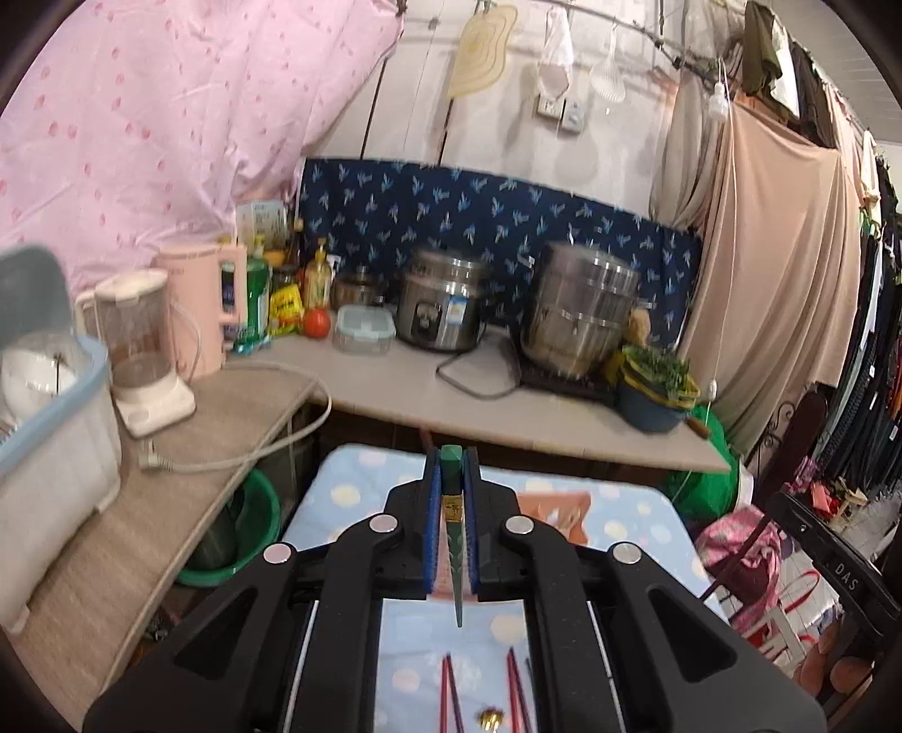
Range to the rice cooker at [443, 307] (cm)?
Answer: Somewhere near 88.0 cm.
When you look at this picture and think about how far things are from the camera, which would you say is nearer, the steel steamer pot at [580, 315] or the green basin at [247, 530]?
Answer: The green basin is nearer the lens.
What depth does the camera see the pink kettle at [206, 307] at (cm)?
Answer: Looks like 52.0 cm.
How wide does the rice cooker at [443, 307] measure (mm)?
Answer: Looks like 225 mm.
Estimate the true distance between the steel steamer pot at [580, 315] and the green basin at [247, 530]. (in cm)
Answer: They're about 91.3 cm apart.
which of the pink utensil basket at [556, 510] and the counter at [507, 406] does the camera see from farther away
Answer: Probably the counter.
